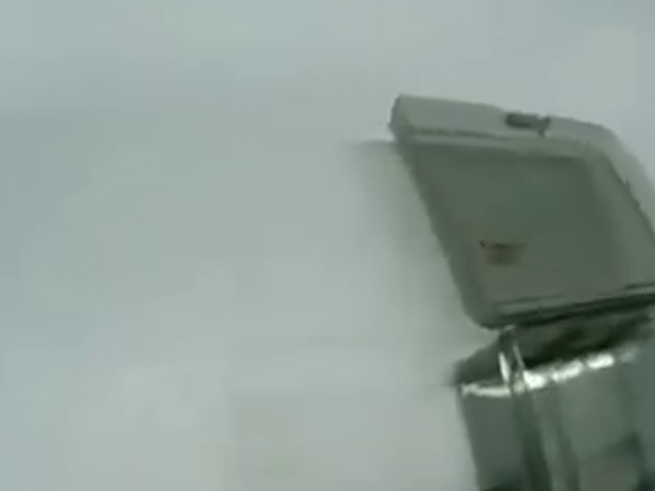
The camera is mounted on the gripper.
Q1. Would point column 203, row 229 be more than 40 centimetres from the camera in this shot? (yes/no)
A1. no

